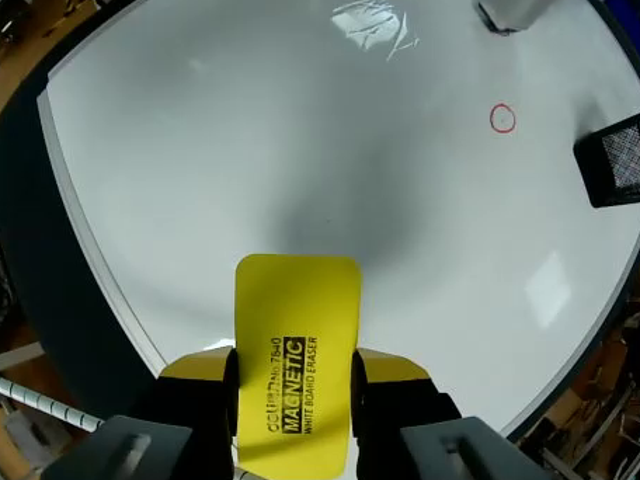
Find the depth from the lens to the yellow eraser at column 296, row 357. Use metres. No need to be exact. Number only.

0.10

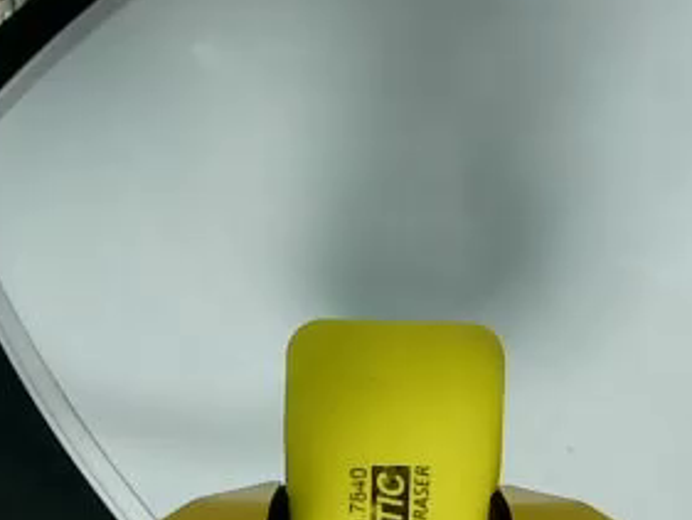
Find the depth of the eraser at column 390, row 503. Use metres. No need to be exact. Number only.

0.09

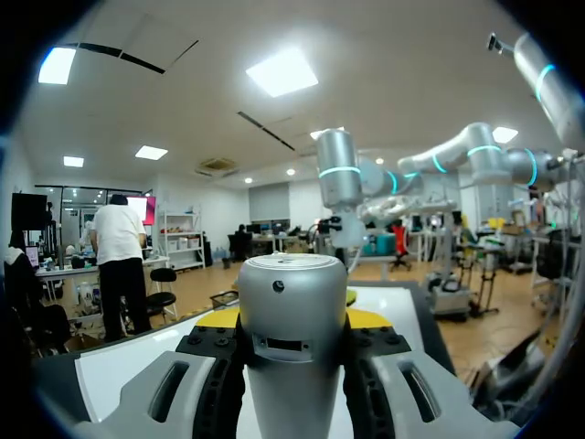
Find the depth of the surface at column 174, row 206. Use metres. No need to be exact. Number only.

4.33

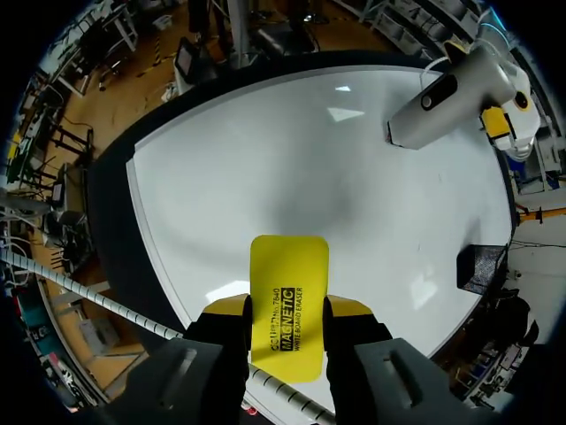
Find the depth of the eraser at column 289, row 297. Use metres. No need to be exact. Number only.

0.10

